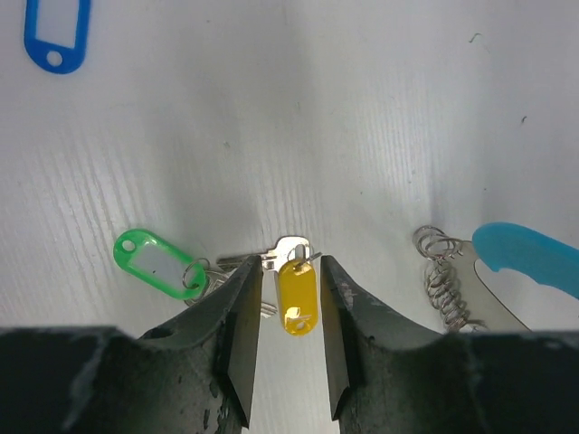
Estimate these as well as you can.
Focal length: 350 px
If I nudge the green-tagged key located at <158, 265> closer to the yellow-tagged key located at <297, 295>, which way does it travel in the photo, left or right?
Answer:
Right.
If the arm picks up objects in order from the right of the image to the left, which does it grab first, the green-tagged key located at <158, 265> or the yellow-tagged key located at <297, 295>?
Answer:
The yellow-tagged key.
